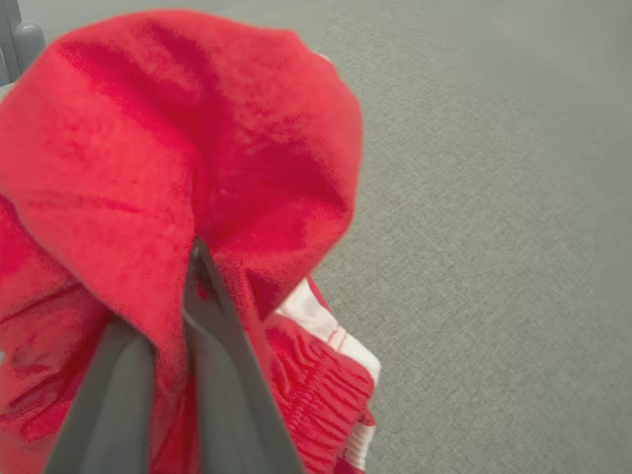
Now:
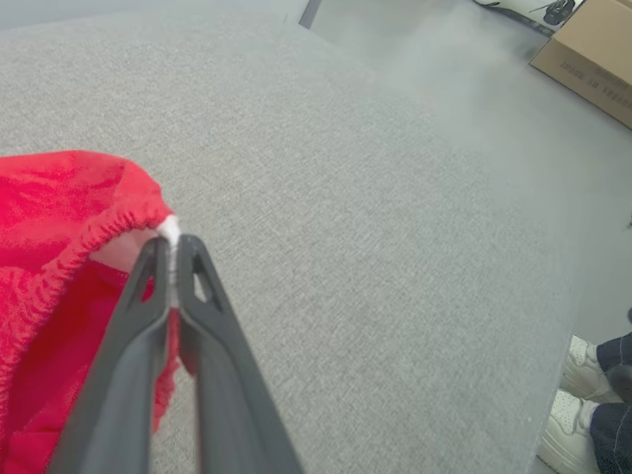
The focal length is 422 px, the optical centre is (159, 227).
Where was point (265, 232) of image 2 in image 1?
[426, 248]
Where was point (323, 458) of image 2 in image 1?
[487, 461]
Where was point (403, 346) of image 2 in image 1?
[561, 359]
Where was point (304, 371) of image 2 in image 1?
[469, 383]
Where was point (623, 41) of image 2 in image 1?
out of view
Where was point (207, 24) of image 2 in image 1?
[343, 11]
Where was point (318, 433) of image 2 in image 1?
[482, 440]
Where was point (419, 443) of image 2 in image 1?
[573, 451]
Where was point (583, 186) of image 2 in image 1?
out of view
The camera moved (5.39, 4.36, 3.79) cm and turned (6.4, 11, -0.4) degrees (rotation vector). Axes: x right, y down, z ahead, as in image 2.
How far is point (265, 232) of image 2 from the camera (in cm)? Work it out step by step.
Match in image 1: (426, 248)
Lens distortion: small
With the camera's turn undone = (426, 248) rotated by (-6.4, -11, 0.4) degrees = (326, 293)
Parallax in x = 326 - 265 = 61 px
Pixels from centre = 326 - 159 = 167 px
Depth = (focal length * move right - pixels from centre * move ahead) / parallax = (422 * 5.39 - 167 * 3.79) / 61 = (2274.58 - 632.93) / 61 = 1641.65 / 61 = 26.9 cm
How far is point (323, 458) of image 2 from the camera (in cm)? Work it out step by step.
Match in image 1: (487, 461)
Lens distortion: too large to triangulate
Depth ≈ 18.8 cm
